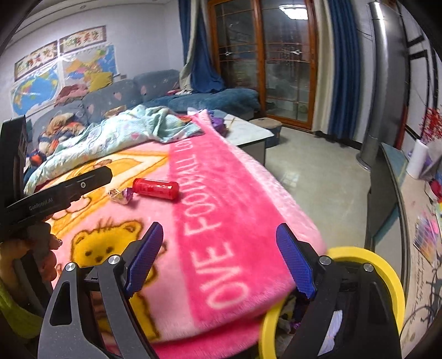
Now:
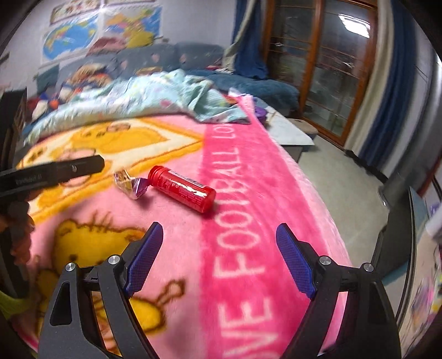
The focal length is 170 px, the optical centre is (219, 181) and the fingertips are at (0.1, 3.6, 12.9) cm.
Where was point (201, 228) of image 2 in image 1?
[172, 208]
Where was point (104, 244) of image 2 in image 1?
[109, 237]
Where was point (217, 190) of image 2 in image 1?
[181, 184]
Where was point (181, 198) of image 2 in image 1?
[156, 194]
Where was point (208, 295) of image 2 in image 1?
[182, 247]
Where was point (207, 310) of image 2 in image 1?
[183, 257]
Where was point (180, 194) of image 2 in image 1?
[155, 191]
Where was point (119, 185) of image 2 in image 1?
[113, 198]
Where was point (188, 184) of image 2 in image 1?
[159, 183]
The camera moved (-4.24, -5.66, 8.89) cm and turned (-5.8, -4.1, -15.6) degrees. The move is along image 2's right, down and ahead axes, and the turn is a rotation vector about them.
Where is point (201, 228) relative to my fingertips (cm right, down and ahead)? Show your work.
Match in image 1: (172, 208)
Lens distortion: small
With the camera's turn undone = (172, 208) rotated by (5.8, 4.1, 15.6) degrees = (182, 179)
Shift in y = 179 - 228 = -49 px
Pixels from centre = 179 - 181 = -2 px
Depth = (focal length * move down - pixels from centre * move ahead) / shift = (170 * (-5.66) - (-2) * 8.89) / (-49) = (-962.2 - (-17.78)) / (-49) = -944.42 / (-49) = 19.3 cm
Right of the camera ≈ -2.1 cm
Down from the camera ≈ 5.5 cm
Offset = (right, down, depth) - fingertips = (-2.1, 5.5, 19.3) - (0.1, 3.6, 12.9) = (-2.2, 1.9, 6.4) cm
Between the fingers? no
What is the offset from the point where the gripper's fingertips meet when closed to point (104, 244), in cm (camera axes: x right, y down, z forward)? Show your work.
Match in image 1: (109, 237)
Lens distortion: too large to triangulate
Depth ≈ 15.8 cm
Right of the camera ≈ -13.8 cm
Down from the camera ≈ 7.5 cm
Offset = (right, down, depth) - fingertips = (-13.8, 7.5, 15.8) - (0.1, 3.6, 12.9) = (-13.9, 3.9, 2.9) cm
Between the fingers? no
